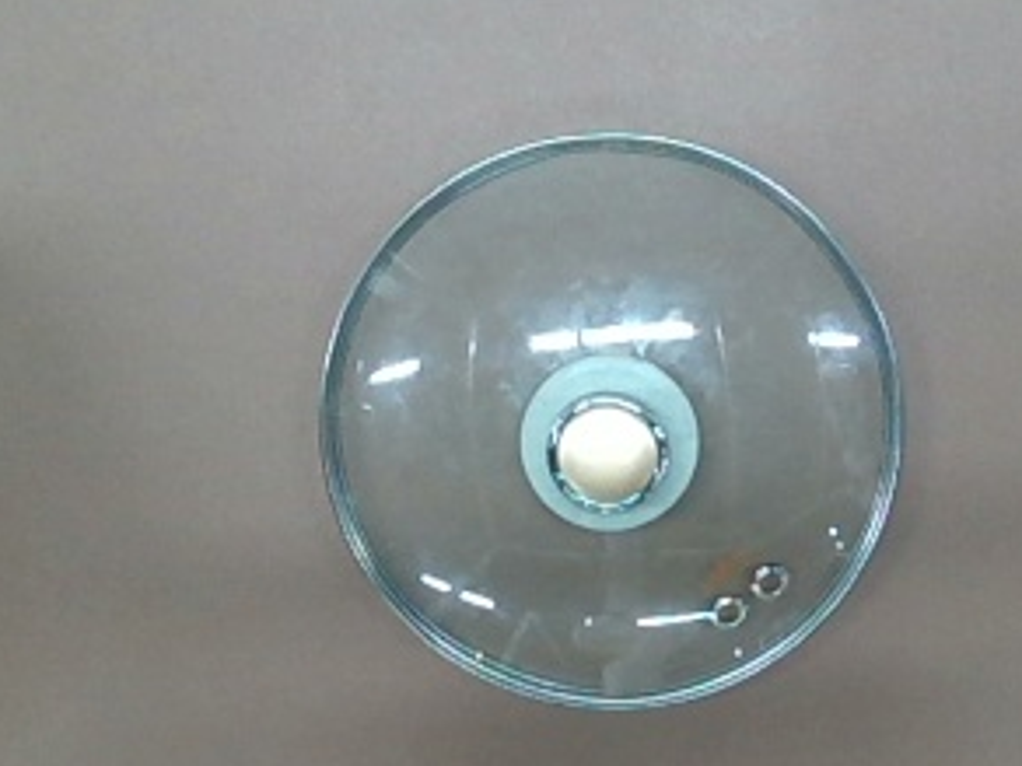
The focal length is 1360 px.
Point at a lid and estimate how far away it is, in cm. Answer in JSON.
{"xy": [610, 414], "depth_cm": 51.5}
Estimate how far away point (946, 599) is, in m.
0.570
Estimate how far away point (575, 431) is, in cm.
51.6
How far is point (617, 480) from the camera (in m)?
0.515
